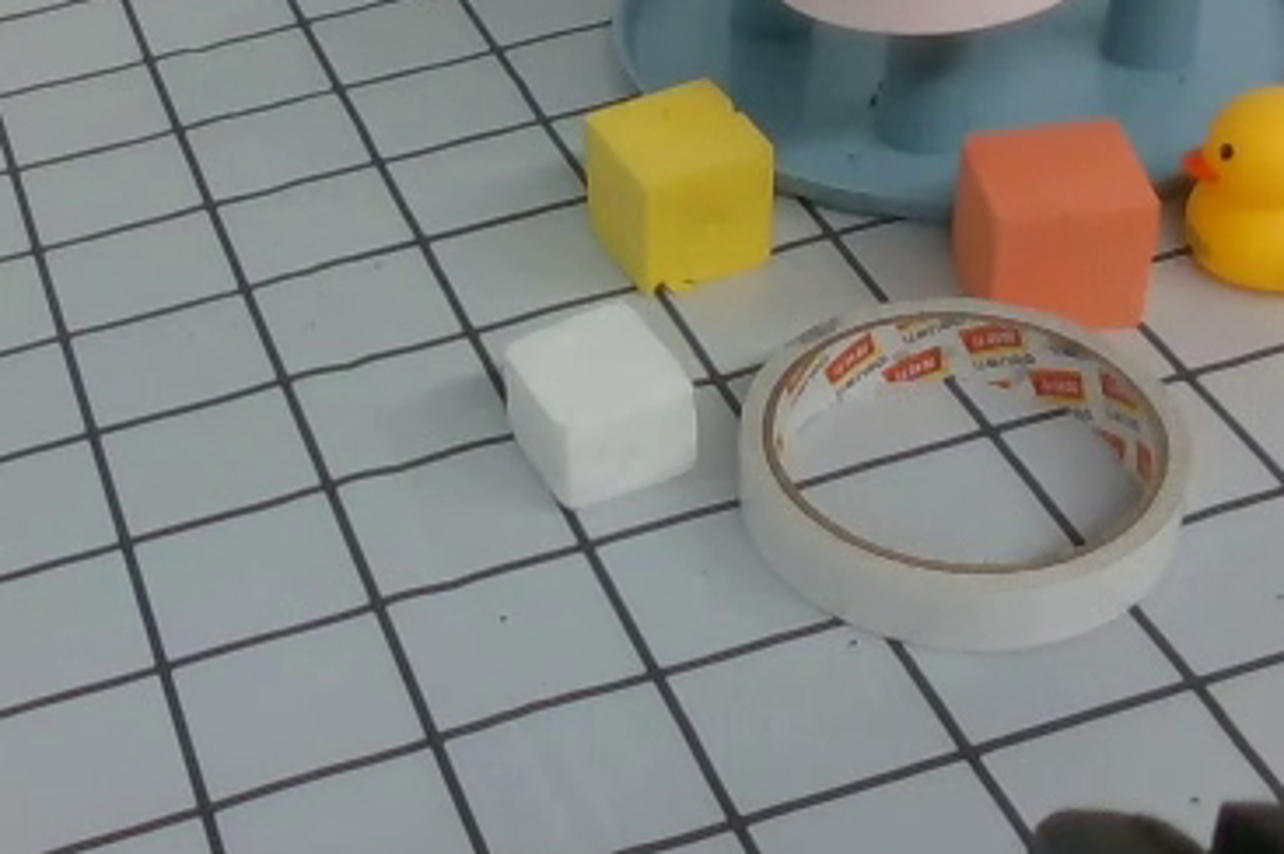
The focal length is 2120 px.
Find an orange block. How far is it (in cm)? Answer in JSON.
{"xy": [1051, 201], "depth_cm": 47.7}
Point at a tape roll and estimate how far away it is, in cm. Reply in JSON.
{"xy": [935, 603], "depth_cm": 42.1}
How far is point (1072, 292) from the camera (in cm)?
48.6
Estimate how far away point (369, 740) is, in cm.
42.1
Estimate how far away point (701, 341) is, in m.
0.505
